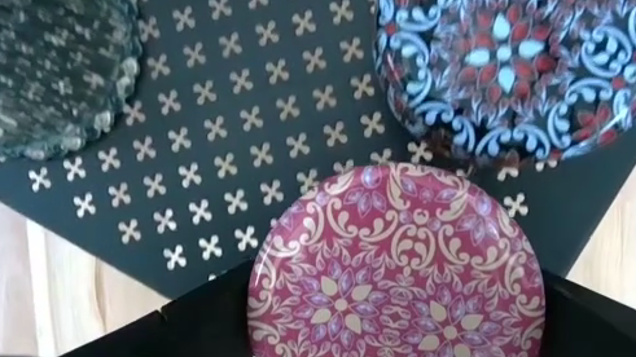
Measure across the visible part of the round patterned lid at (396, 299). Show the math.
Physical span ≈ 5.9 cm
Edges: (249, 299), (543, 299)
Span in pixels = 543 - 249 = 294 px
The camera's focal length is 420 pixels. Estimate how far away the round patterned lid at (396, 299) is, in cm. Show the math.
Depth = focal length * physical span / span in pixels = 420 * 5.9 / 294 = 8.4 cm
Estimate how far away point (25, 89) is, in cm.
12.4
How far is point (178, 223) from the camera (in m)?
0.126
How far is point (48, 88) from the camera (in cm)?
12.3
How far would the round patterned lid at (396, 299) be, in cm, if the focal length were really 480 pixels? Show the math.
Depth = focal length * physical span / span in pixels = 480 * 5.9 / 294 = 9.6 cm
